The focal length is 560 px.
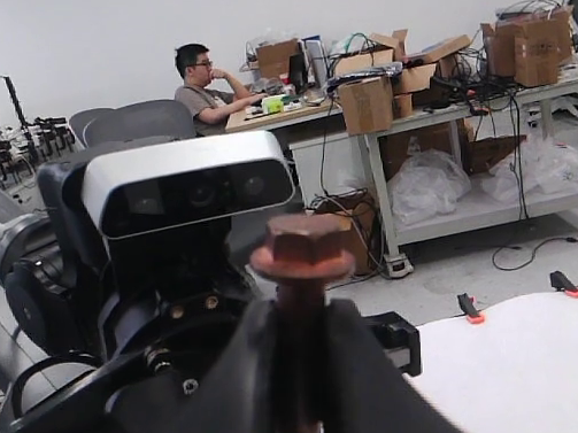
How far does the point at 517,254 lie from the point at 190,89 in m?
2.116

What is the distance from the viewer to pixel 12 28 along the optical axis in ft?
12.606

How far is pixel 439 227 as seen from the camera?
253.6cm

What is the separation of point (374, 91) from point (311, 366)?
216.5cm

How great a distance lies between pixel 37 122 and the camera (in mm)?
4009

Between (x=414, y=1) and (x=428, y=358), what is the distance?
371.8cm

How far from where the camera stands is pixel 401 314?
2.248m

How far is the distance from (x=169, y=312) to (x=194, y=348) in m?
0.015

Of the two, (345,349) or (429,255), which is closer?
(345,349)

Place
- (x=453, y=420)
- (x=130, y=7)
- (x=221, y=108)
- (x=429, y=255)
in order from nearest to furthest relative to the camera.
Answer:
(x=453, y=420) → (x=429, y=255) → (x=221, y=108) → (x=130, y=7)

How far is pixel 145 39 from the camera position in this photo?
12.691 feet

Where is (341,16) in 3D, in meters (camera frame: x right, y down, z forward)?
(0.371, -1.405, 3.885)

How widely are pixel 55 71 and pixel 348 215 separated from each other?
2.569 metres

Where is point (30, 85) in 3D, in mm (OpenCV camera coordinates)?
(-1818, -924, 3968)

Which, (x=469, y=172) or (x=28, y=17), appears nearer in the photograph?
(x=469, y=172)

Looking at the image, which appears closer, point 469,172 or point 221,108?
point 469,172

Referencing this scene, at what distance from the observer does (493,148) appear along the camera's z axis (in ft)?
9.126

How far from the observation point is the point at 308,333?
0.346ft

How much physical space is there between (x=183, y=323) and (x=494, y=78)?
8.078 ft

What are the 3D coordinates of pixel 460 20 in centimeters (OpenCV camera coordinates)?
(122.4, -140.5, 395.0)

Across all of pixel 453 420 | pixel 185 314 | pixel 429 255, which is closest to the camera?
pixel 185 314

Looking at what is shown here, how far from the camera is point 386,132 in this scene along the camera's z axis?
2278mm

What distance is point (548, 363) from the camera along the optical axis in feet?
1.939
